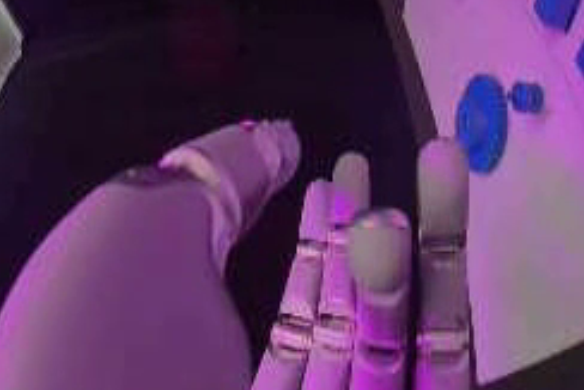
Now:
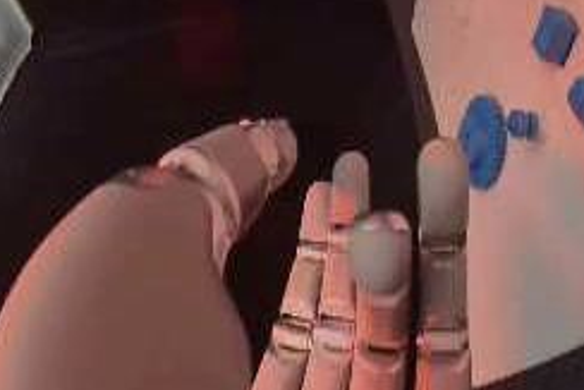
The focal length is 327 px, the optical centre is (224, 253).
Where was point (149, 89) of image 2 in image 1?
[140, 91]
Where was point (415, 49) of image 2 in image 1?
[407, 36]
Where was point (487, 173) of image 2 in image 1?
[488, 155]
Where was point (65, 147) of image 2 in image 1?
[56, 151]
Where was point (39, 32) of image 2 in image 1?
[30, 37]
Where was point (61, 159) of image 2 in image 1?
[52, 163]
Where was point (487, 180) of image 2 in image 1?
[488, 162]
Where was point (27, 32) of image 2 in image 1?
[17, 38]
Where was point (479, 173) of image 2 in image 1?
[480, 155]
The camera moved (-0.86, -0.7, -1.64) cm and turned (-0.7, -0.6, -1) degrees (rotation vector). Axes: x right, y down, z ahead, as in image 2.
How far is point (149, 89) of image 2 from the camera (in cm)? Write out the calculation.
Same point in image 1: (140, 91)
Lens distortion: too large to triangulate
Depth by eye ~ 101.7 cm
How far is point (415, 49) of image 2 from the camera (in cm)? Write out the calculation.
Same point in image 1: (407, 36)
Lens distortion: too large to triangulate
Depth by eye ~ 35.2 cm
